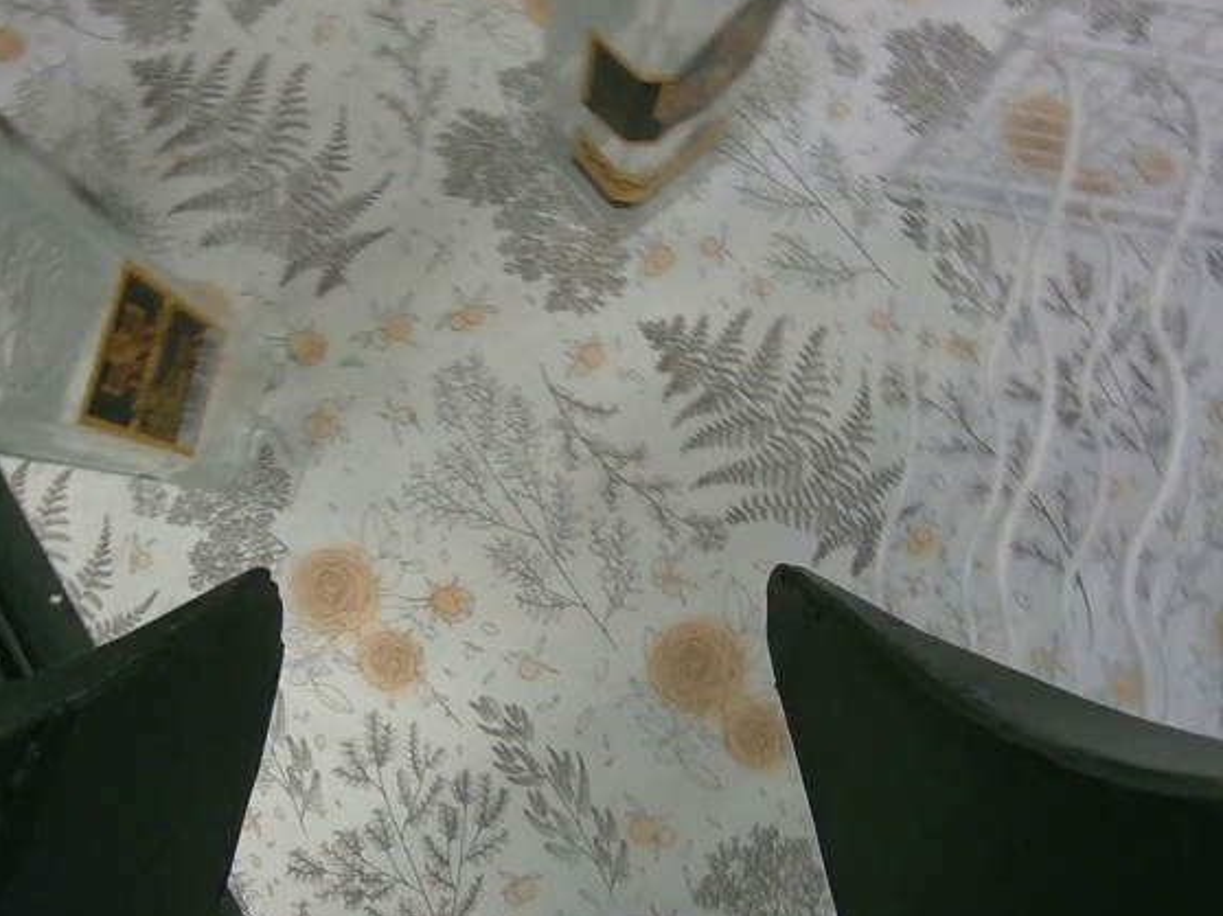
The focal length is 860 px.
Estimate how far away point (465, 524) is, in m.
0.40
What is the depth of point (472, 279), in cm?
41.6
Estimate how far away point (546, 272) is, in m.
0.42
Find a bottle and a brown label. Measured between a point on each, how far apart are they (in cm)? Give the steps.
Bottle: at (656, 27), depth ≈ 25.2 cm
Brown label: at (154, 373), depth ≈ 26.9 cm
Difference across the image ≈ 18.5 cm
Depth difference = 26.9 − 25.2 = 1.7 cm
Total distance = √(difference across the image² + depth difference²) = √(18.5² + 1.7²) = 18.6 cm
